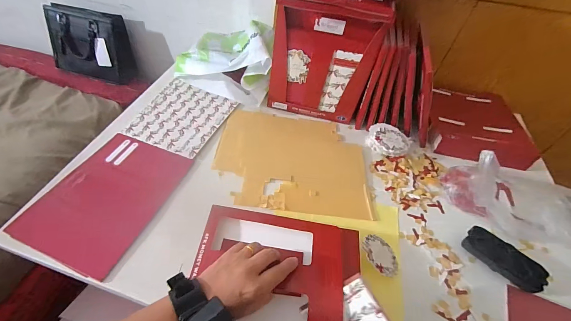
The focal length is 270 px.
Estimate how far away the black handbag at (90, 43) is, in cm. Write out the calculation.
Endpoints: (43, 5), (136, 77)
True span ≈ 39.4 cm
Span in pixels = √((136 - 43)² + (77 - 5)²) = 118 px
Depth = focal length × true span / span in pixels = 270 × 39.4 / 118 = 90.2 cm
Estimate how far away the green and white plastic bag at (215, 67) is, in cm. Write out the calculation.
Endpoints: (174, 63), (271, 63)
True span ≈ 24.5 cm
Span in pixels = 271 - 174 = 97 px
Depth = focal length × true span / span in pixels = 270 × 24.5 / 97 = 68.2 cm
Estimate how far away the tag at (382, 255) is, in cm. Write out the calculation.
Endpoints: (364, 237), (397, 272)
True span ≈ 7.6 cm
Span in pixels = √((397 - 364)² + (272 - 237)²) = 48 px
Depth = focal length × true span / span in pixels = 270 × 7.6 / 48 = 42.8 cm
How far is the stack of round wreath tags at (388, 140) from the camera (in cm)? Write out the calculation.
Endpoints: (368, 132), (409, 149)
True span ≈ 9.7 cm
Span in pixels = √((409 - 368)² + (149 - 132)²) = 44 px
Depth = focal length × true span / span in pixels = 270 × 9.7 / 44 = 59.5 cm
